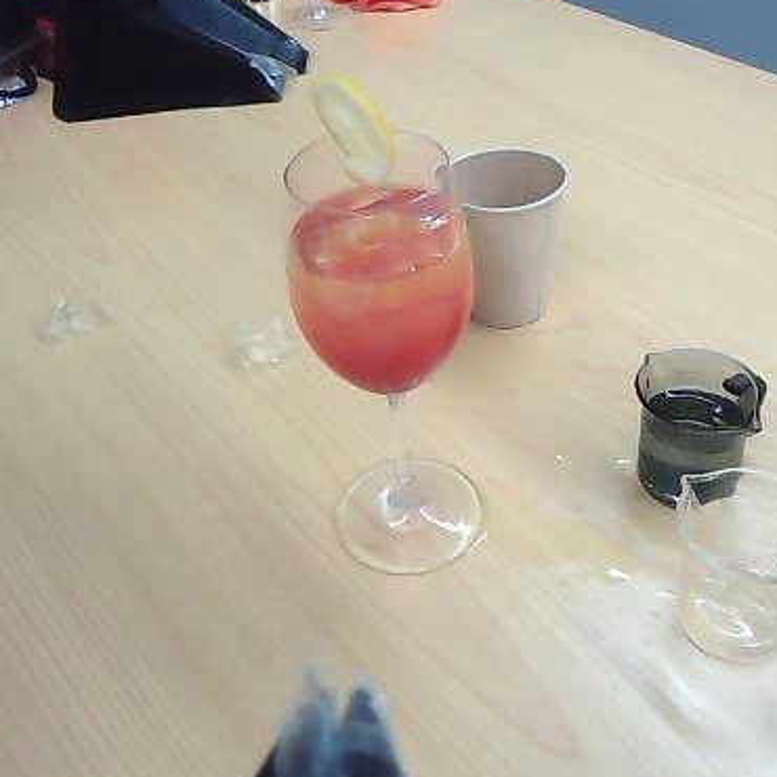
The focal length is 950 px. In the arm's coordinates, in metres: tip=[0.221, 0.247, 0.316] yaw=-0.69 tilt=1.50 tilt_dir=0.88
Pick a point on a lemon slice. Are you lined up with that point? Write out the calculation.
Lemon slice: at (351, 116)
Going straight down, the gripper lands: below the image
Gap right in the image ≈ -0.032 m
Gap up in the image ≈ 0.304 m
Image right, in the arm's axes = (cos(yaw), sin(yaw)) = (cos(-0.69), sin(-0.69)) = (0.771, -0.637)
Image up, in the arm's axes = (-sin(yaw), cos(yaw)) = (0.637, 0.771)
Move = gap right · image right + gap up · image up = -0.032 · (0.771, -0.637) + 0.304 · (0.637, 0.771) = (0.169, 0.255) m
Goal = tip + move = (0.221, 0.247) + (0.169, 0.255) = (0.390, 0.502) m
Distance to move = √(0.169² + 0.255²) = 0.306 m
Lined up (within 0.02 m)? 0.306 ≥ 0.02, so no
